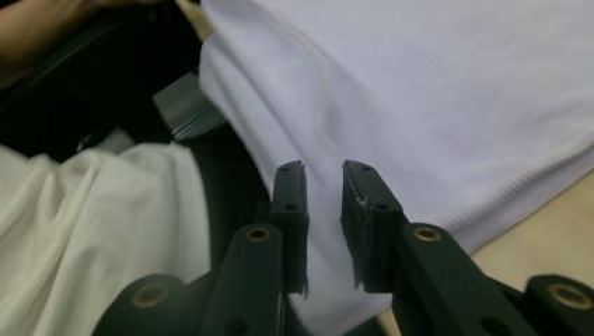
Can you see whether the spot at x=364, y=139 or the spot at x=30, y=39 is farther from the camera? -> That's the spot at x=30, y=39.
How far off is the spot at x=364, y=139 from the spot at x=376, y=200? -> Around 0.127 meters, point to point.
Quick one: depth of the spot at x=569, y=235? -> The depth is 0.145 meters.
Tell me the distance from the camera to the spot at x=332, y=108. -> That's 0.217 meters.
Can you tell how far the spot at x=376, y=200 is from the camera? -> Approximately 0.079 meters.
